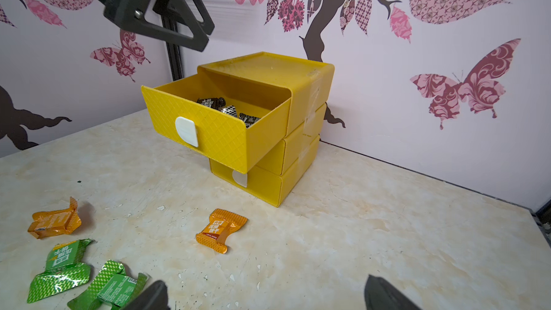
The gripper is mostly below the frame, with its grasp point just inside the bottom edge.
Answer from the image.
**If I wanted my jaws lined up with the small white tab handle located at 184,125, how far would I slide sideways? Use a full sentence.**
Centering the tool tip on the small white tab handle located at 184,125 calls for a sideways translation of 10.9 cm left.

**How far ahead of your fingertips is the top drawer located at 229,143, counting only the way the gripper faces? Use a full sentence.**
Along where the gripper points, the separation between its tips and the top drawer located at 229,143 is 17.3 cm.

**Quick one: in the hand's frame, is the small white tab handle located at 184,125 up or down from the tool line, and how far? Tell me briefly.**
You'd move 2.1 cm up.

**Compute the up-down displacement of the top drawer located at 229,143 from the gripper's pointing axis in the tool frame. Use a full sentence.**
In the wrist camera image, the vertical offset of the top drawer located at 229,143 from the gripper's pointing line is 0.7 cm up.

